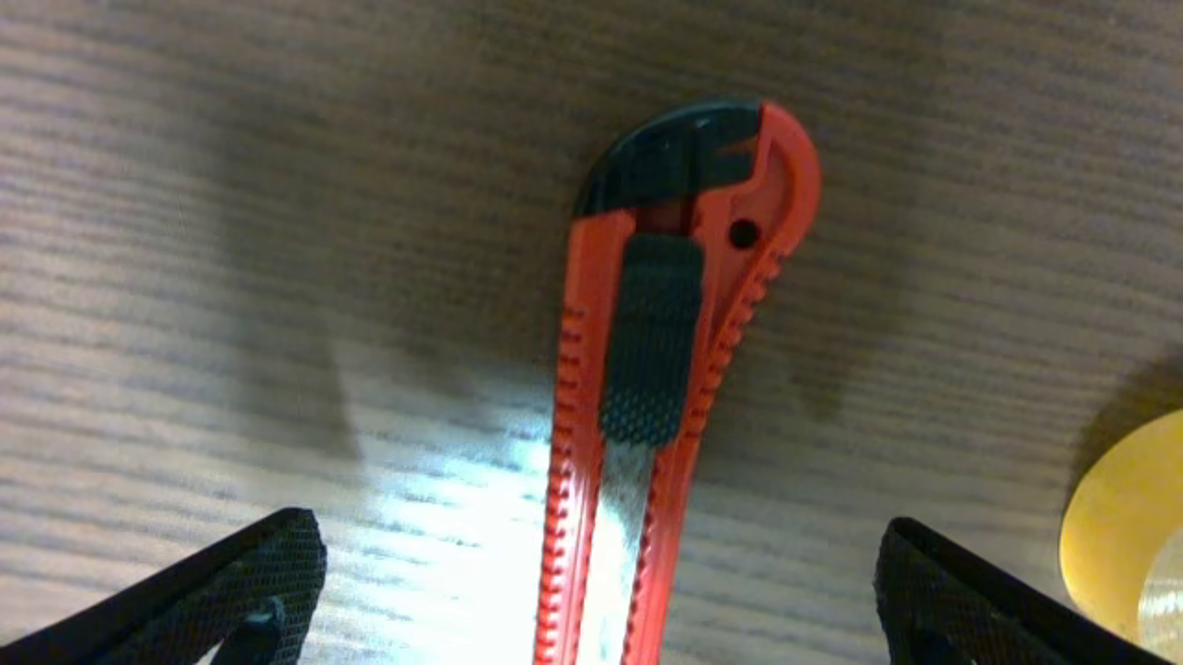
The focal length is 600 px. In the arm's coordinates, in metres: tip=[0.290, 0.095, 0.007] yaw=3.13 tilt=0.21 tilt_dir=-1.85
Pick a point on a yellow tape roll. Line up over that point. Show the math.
Yellow tape roll: pixel (1122, 519)
Spot straight below the gripper: (587, 511)
Offset right in the image ≈ 0.100 m
Offset up in the image ≈ -0.004 m
Image right, in the arm's axes = (cos(yaw), sin(yaw)) = (cos(3.13), sin(3.13)) = (-1.000, 0.012)
Image up, in the arm's axes = (-sin(yaw), cos(yaw)) = (-0.012, -1.000)
Move = offset right · image right + offset up · image up = 0.100 · (-1.000, 0.012) + (-0.004) · (-0.012, -1.000) = (-0.100, 0.005) m
Goal = tip + move = (0.290, 0.095) + (-0.100, 0.005) = (0.190, 0.100) m
Distance to move = √((-0.100)² + 0.005²) = 0.100 m
Lined up already (within 0.02 m)? 0.100 ≥ 0.02, so no
